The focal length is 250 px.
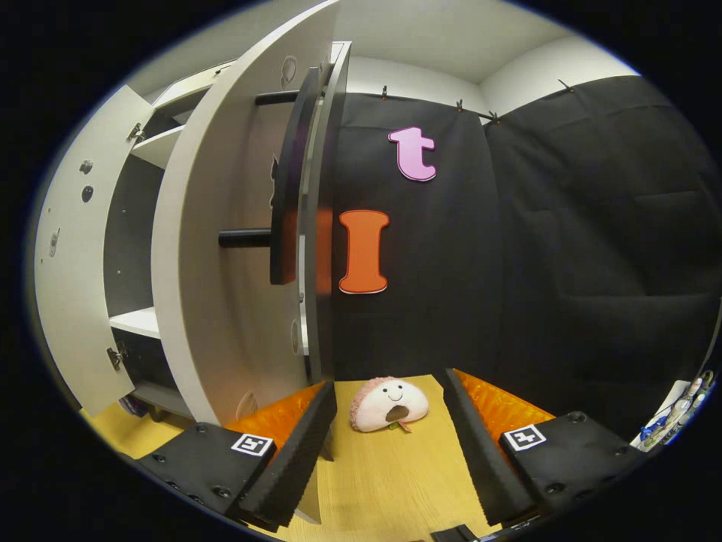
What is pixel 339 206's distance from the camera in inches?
33.70

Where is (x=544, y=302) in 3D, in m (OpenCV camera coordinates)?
(0.686, 0.134, 0.711)

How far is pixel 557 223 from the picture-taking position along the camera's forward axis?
670mm

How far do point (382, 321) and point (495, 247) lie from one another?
58.9 cm

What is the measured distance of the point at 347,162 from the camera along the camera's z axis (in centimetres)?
85.9

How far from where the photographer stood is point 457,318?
2.912 feet

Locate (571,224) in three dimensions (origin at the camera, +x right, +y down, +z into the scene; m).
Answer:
(0.756, -0.201, 0.611)

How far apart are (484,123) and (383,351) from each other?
141.4 cm

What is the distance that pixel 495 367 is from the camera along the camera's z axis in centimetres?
88.4

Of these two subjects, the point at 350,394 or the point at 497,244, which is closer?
the point at 350,394

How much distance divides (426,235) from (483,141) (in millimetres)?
666

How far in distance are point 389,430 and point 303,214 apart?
0.606 m

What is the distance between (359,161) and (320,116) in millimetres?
598

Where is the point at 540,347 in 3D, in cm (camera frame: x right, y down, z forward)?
(68.0, 33.2, 69.3)

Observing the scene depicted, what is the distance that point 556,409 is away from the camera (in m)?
0.539

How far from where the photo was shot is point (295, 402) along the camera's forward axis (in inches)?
4.50

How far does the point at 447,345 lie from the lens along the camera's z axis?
2.902 ft

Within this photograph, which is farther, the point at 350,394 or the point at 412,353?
the point at 412,353

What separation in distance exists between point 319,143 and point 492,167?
0.980m

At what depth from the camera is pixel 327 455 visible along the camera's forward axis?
398mm
